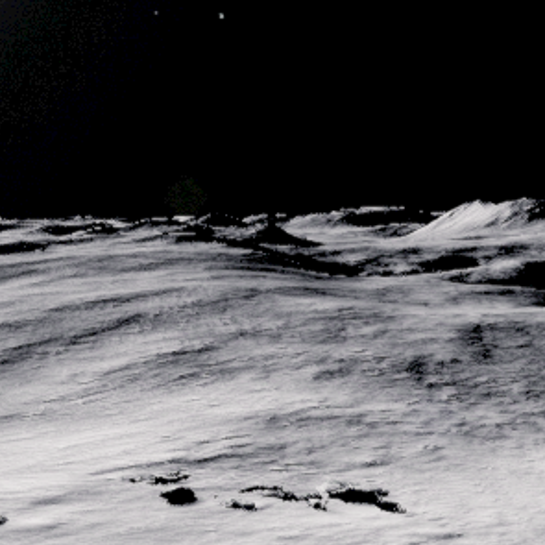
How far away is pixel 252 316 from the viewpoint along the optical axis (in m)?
75.1

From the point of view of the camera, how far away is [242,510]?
56.0 ft

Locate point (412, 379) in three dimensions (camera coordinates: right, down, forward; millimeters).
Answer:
(11020, 8634, 45347)

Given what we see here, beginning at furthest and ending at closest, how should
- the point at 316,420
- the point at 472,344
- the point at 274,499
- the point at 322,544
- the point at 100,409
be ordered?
1. the point at 472,344
2. the point at 100,409
3. the point at 316,420
4. the point at 274,499
5. the point at 322,544

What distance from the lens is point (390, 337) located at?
60546mm

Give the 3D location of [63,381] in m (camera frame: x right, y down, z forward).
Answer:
(-18.58, 10.12, 53.27)

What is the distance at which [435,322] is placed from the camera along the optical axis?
220 ft

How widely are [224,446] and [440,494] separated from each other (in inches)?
442

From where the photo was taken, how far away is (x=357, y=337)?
61.1 m

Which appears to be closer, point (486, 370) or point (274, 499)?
point (274, 499)

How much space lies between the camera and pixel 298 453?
26099 millimetres

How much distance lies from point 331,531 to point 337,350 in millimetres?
41536

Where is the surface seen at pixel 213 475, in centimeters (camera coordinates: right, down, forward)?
(-223, 797, 2254)

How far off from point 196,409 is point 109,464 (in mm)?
12928

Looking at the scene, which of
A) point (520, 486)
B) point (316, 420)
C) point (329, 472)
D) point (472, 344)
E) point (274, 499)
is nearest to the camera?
point (274, 499)

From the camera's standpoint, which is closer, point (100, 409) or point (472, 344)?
point (100, 409)

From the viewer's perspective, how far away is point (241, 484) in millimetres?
21128

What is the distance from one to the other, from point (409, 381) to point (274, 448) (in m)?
20.6

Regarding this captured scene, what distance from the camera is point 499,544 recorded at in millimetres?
13517

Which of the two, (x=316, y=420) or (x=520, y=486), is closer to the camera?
(x=520, y=486)

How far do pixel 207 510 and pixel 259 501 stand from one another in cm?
195

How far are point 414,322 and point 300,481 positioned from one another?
48.3 metres

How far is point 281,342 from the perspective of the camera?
2379 inches
